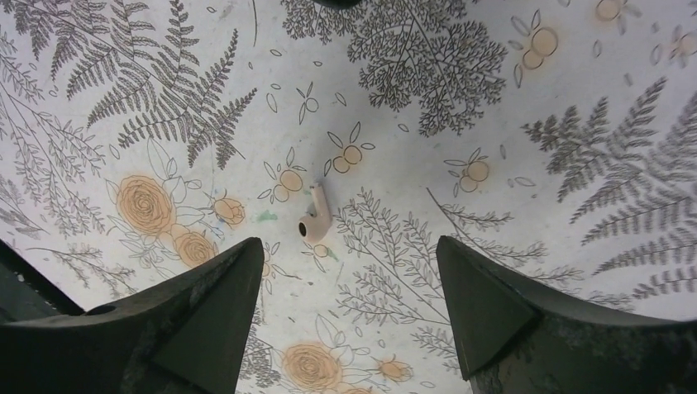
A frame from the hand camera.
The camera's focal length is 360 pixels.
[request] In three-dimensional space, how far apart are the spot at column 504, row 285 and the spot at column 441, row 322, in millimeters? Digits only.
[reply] 122
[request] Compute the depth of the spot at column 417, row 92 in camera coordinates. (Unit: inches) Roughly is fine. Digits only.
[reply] 6
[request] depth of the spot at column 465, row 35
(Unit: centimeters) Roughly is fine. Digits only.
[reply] 15
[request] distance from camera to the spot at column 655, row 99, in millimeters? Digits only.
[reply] 145
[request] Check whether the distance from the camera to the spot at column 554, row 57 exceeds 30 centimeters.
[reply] no
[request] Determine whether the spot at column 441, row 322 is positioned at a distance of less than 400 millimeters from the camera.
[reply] yes
